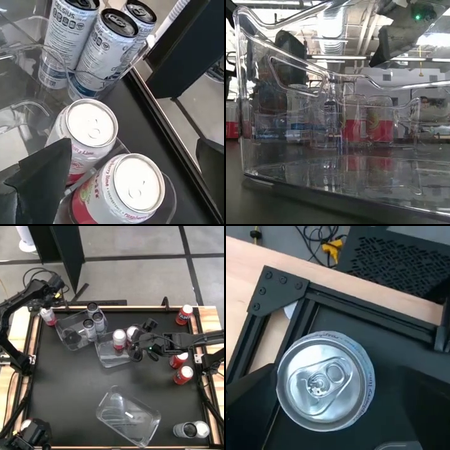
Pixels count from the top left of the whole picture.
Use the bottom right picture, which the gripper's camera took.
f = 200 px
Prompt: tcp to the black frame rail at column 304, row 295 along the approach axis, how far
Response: about 5.5 in

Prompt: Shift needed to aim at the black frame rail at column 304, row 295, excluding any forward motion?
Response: left by 1.0 in, up by 1.0 in

